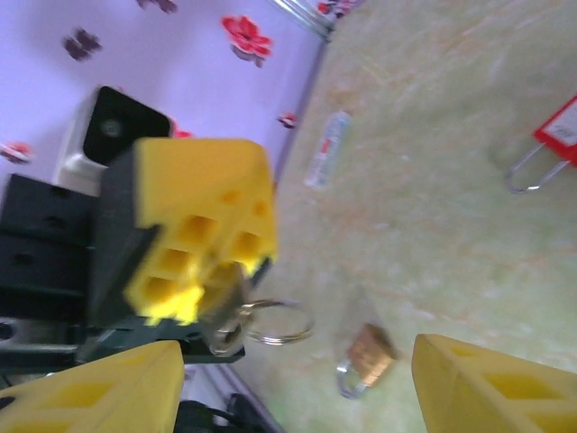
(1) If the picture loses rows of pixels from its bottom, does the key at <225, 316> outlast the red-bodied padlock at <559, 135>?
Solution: no
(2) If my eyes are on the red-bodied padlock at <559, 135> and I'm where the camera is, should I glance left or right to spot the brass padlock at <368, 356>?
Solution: left
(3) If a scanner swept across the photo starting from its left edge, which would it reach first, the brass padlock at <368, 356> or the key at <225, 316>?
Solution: the key
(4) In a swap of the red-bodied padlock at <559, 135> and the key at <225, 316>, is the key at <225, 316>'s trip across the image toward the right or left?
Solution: right
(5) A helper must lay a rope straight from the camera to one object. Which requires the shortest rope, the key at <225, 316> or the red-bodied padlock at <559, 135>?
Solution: the key
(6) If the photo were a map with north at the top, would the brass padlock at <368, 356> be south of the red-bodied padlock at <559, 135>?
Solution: yes
